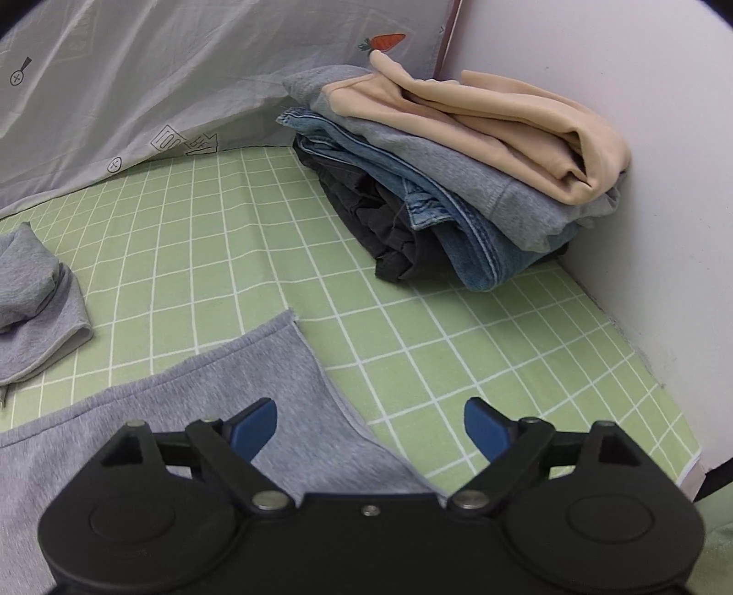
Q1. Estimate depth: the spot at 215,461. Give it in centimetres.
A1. 6.7 cm

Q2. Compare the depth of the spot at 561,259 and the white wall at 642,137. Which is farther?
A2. The spot at 561,259

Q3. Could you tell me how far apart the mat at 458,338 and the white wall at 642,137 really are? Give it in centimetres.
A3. 28.8 cm

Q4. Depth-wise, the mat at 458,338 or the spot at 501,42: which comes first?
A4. The mat at 458,338

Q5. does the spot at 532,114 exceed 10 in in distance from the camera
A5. No

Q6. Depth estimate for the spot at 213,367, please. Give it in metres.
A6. 0.213 m

